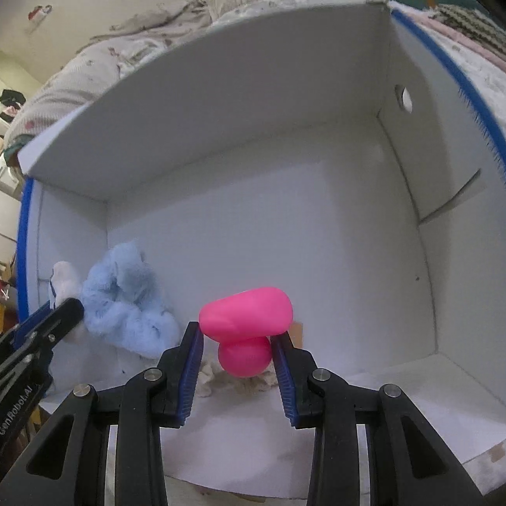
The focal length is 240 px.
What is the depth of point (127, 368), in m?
0.238
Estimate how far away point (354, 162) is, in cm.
16.7
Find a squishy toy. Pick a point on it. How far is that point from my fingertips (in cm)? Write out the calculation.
Where the fingertips would meet: pixel (239, 336), depth ≈ 12.9 cm
Squishy toy: pixel (245, 311), depth ≈ 9.9 cm
Ahead = object depth - fingertip depth = 9.9 - 12.9 = -3.0 cm
Right of the fingertips ≈ 0.2 cm
Down from the fingertips ≈ -1.9 cm
Total distance = √(ahead² + right² + down²) = √((-3.0)² + 0.2² + (-1.9)²) = 3.6 cm
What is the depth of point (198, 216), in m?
0.217
